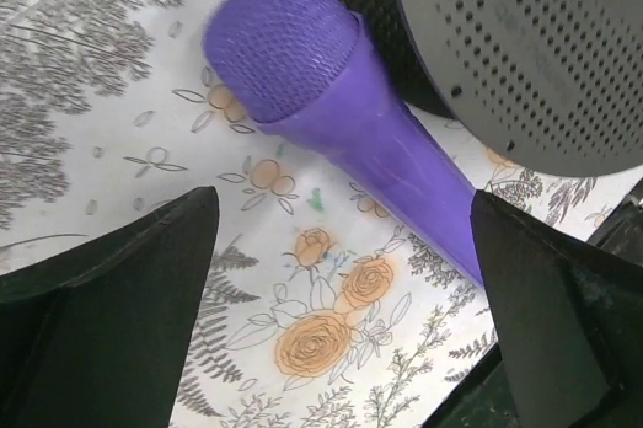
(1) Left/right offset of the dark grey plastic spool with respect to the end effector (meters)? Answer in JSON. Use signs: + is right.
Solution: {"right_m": 0.070}
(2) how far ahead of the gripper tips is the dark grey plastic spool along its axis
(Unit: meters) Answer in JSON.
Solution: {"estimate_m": 0.039}
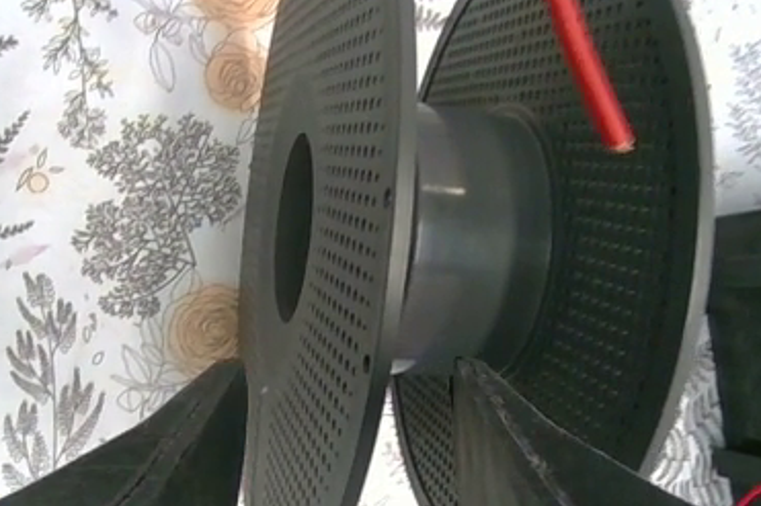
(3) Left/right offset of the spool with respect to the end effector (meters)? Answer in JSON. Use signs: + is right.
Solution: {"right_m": 0.026}
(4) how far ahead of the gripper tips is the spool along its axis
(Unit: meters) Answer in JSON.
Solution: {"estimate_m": 0.062}
